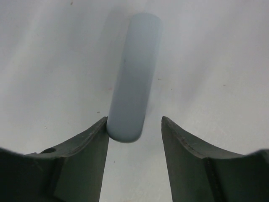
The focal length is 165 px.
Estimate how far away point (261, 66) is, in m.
0.160
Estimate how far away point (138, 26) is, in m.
0.134
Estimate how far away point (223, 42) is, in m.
0.161
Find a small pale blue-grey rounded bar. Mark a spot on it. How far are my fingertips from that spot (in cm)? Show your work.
Where the fingertips would meet: at (135, 121), depth ≈ 14.9 cm
Small pale blue-grey rounded bar: at (134, 75), depth ≈ 12.9 cm
Forward = object depth − fingertip depth = 12.9 − 14.9 = -2.0 cm
Right of the fingertips ≈ 0.0 cm
Down from the fingertips ≈ -3.7 cm
Straight-line distance = √(forward² + right² + down²) = √((-2.0)² + 0.0² + (-3.7)²) = 4.2 cm
